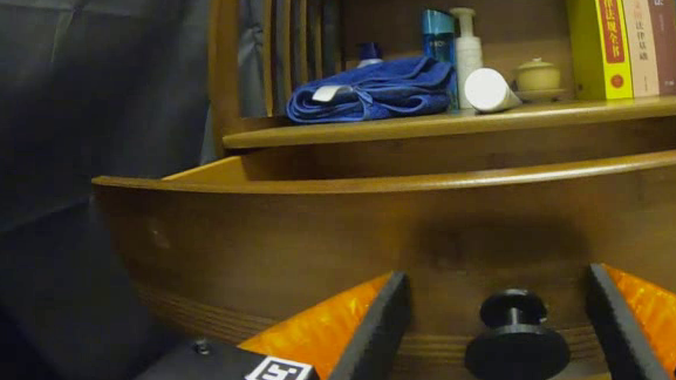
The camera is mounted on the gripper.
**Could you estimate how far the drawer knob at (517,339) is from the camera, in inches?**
4.5 in

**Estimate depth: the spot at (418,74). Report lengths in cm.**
46.0 cm

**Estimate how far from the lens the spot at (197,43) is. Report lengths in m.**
0.931 m

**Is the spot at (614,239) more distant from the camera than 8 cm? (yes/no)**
yes

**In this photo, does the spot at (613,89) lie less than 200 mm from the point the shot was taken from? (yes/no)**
no

